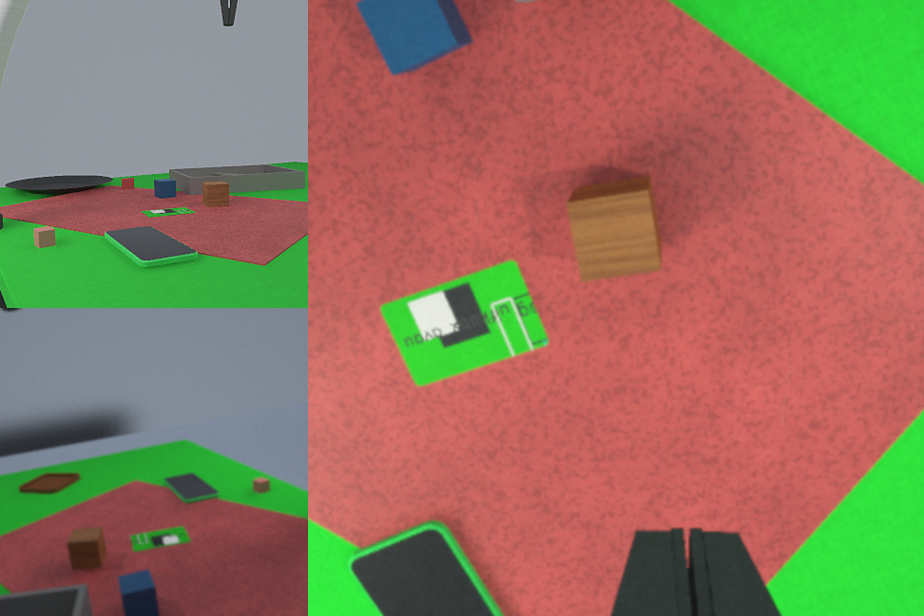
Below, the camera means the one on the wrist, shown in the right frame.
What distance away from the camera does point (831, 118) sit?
1.499ft

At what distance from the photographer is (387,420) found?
529mm

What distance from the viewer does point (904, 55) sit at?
1.467ft

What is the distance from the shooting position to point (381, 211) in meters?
0.488

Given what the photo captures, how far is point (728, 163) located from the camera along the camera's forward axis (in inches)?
18.41

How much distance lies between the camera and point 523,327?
1.652 feet

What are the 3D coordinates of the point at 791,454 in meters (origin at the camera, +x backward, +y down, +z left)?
(-0.519, 0.088, -0.105)

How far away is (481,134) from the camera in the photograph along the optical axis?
47.1 cm

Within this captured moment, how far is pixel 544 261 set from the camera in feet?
1.611

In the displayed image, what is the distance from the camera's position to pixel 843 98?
45.5cm
